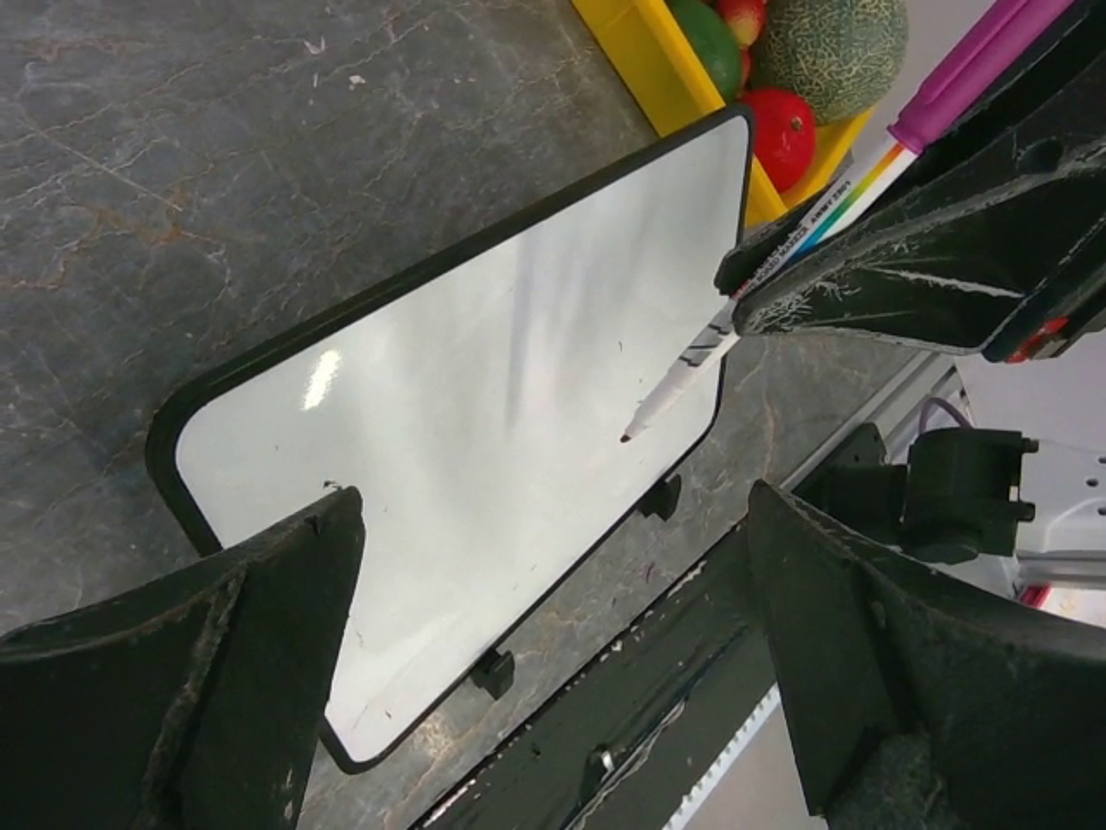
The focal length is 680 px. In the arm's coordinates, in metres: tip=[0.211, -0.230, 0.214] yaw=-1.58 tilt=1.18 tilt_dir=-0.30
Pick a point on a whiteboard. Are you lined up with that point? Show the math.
Whiteboard: at (484, 450)
Where the gripper would land, going straight down: (300, 538)
Error right in the image ≈ 0.043 m
Error up in the image ≈ 0.031 m
Image right, in the arm's axes = (cos(yaw), sin(yaw)) = (cos(-1.58), sin(-1.58)) = (-0.009, -1.000)
Image up, in the arm's axes = (-sin(yaw), cos(yaw)) = (1.000, -0.009)
Move = error right · image right + error up · image up = 0.043 · (-0.009, -1.000) + 0.031 · (1.000, -0.009) = (0.031, -0.043) m
Goal = tip + move = (0.211, -0.230) + (0.031, -0.043) = (0.242, -0.273) m
Distance to move = √(0.031² + (-0.043)²) = 0.053 m
Lined up (within 0.02 m)? 0.053 ≥ 0.02, so no
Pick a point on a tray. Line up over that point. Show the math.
Tray: at (640, 52)
Where the gripper would land, going straight down: (300, 538)
Error right in the image ≈ 0.186 m
Error up in the image ≈ 0.327 m
Image right, in the arm's axes = (cos(yaw), sin(yaw)) = (cos(-1.58), sin(-1.58)) = (-0.009, -1.000)
Image up, in the arm's axes = (-sin(yaw), cos(yaw)) = (1.000, -0.009)
Move = error right · image right + error up · image up = 0.186 · (-0.009, -1.000) + 0.327 · (1.000, -0.009) = (0.325, -0.189) m
Goal = tip + move = (0.211, -0.230) + (0.325, -0.189) = (0.536, -0.419) m
Distance to move = √(0.325² + (-0.189)²) = 0.376 m
Lined up before the move (within 0.02 m)? 0.376 ≥ 0.02, so no
